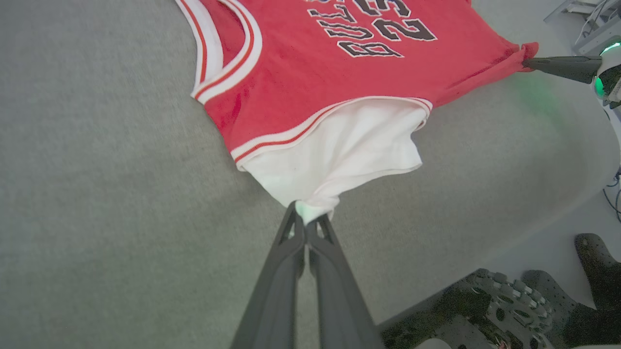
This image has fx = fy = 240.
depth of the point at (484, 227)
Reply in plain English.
Roughly 25.2 cm from the viewpoint.
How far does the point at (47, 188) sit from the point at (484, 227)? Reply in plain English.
I get 40.9 cm.
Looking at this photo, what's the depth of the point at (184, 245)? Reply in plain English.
The camera is 19.0 cm from the point at (184, 245).
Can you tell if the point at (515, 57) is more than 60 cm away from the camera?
No
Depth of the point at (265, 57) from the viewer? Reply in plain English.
That's 25.0 cm.
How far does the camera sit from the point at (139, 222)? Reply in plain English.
18.7 cm from the camera.
